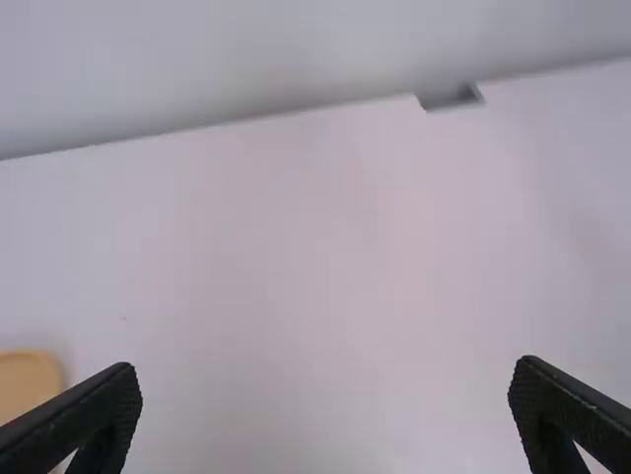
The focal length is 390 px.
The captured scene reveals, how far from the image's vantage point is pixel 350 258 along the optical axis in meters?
0.307

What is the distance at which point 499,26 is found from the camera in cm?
38.1

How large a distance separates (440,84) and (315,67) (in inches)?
5.59

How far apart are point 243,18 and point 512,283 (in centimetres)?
31.3

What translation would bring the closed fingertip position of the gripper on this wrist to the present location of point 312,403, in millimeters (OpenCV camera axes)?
(-8, 73, 158)

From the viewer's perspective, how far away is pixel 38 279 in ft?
0.994

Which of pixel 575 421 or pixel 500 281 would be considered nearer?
pixel 575 421

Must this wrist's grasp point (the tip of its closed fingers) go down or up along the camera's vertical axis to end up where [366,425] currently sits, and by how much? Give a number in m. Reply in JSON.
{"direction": "down", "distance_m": 0.084}

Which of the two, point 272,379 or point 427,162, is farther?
point 427,162

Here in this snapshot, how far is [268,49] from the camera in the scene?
0.359m

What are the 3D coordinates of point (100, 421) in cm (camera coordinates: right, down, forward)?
(-4.6, 3.7, 7.8)

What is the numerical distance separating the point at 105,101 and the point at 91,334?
22.8 centimetres

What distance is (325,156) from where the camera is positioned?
361 mm

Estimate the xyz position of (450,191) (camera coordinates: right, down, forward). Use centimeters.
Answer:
(11.1, -4.4, 33.8)

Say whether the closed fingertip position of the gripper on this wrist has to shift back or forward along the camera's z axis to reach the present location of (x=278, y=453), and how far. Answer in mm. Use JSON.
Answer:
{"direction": "forward", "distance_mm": 144}

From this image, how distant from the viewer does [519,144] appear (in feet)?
1.193

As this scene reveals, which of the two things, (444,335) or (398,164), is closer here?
(444,335)

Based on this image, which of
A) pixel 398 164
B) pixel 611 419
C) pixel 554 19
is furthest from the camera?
pixel 554 19

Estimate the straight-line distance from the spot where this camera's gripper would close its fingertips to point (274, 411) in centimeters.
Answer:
17.7

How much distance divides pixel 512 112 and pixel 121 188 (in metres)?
0.385

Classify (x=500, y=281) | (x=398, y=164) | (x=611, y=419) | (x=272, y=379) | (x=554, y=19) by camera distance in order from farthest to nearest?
(x=554, y=19)
(x=398, y=164)
(x=500, y=281)
(x=272, y=379)
(x=611, y=419)

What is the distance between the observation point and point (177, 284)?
0.298 meters

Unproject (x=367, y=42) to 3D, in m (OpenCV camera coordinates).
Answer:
(0.042, -0.191, 0.371)

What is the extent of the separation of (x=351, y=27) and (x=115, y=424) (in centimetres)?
36.8

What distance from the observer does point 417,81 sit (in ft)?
1.375

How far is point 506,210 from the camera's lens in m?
0.326

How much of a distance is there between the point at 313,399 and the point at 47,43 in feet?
1.170
